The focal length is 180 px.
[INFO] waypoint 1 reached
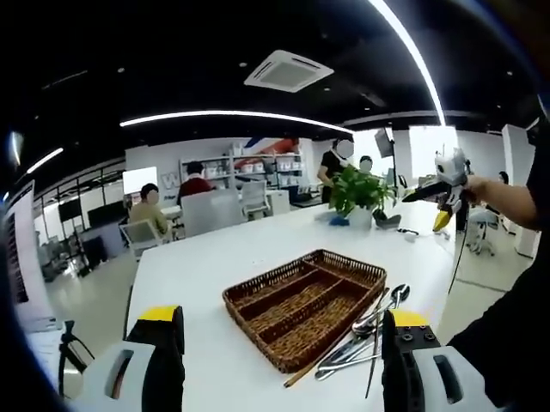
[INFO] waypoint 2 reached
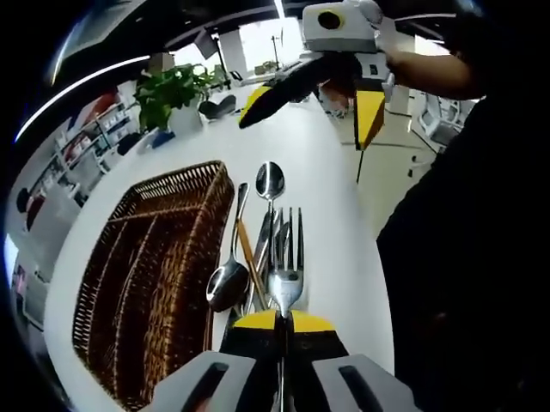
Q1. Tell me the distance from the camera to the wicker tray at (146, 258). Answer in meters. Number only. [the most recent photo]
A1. 0.173

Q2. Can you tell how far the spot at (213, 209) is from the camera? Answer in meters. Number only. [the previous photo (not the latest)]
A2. 1.213

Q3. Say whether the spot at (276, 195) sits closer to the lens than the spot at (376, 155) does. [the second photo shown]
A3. Yes.

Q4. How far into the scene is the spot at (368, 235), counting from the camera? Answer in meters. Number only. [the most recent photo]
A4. 0.196

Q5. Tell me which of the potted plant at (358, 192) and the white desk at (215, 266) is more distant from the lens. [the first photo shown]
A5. potted plant

